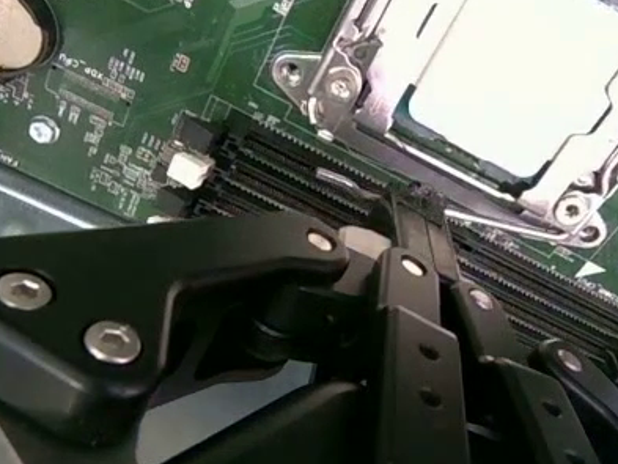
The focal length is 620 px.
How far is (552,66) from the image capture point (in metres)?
0.144

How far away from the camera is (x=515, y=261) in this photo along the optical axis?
0.176 metres

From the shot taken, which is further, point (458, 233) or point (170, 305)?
point (458, 233)

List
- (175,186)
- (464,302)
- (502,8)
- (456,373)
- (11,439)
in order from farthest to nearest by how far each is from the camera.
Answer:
(175,186), (502,8), (464,302), (456,373), (11,439)

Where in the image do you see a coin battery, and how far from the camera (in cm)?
[5, 25], 15.6 cm

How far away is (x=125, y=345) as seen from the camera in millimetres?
73

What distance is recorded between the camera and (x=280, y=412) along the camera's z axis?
80 millimetres

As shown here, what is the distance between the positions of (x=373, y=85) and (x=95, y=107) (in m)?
0.075

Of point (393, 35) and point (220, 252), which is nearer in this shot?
point (220, 252)

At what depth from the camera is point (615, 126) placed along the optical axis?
150 mm

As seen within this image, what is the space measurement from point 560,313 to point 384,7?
4.11 inches

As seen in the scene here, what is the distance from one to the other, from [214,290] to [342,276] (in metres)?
0.029

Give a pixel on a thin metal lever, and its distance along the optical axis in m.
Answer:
(497, 225), 0.174 m

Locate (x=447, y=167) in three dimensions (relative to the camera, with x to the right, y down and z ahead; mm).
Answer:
(36, -17, 160)

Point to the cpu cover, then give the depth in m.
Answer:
(356, 47), 0.150 m

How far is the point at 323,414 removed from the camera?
8.1 cm

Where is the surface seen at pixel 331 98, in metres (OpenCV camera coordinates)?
(0.006, -0.033, 0.158)

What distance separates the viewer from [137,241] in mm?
92

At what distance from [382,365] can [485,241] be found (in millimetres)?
102

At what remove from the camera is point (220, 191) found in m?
0.170
